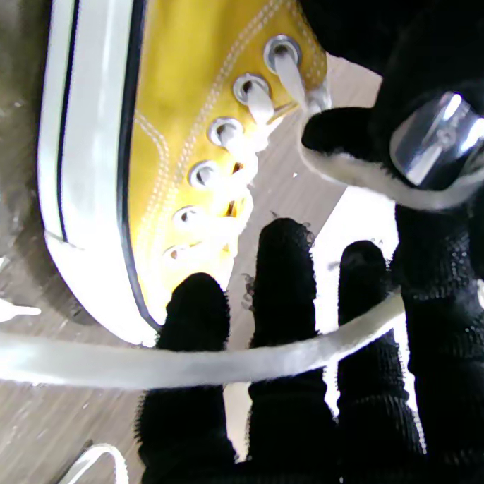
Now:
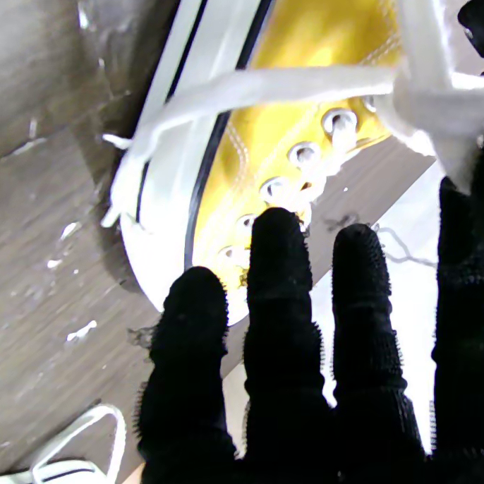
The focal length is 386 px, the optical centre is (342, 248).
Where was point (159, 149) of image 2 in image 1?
[68, 156]
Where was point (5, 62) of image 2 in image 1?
out of view
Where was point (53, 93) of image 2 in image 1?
out of view
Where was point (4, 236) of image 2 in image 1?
out of view
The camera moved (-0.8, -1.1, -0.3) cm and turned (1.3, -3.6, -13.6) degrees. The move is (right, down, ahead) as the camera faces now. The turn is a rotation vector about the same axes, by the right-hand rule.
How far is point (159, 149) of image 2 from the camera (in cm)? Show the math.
Same point in image 1: (68, 156)
Lens distortion: small
With the camera's turn undone = (68, 156) rotated by (-1.3, 3.6, 13.6) degrees = (131, 112)
Disparity in y = 112 - 149 = -37 px
Pixels from centre = 112 - 248 = -136 px
Depth = (focal length · move down - pixels from centre · move ahead) / disparity = (386 · (-1.1) - (-136) · (-0.3)) / (-37) = (-424.6 - 40.8) / (-37) = -465.4 / (-37) = 12.6 cm
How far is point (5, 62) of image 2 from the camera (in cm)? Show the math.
Same point in image 1: out of view, so can't triangulate
Depth ≈ 9.3 cm
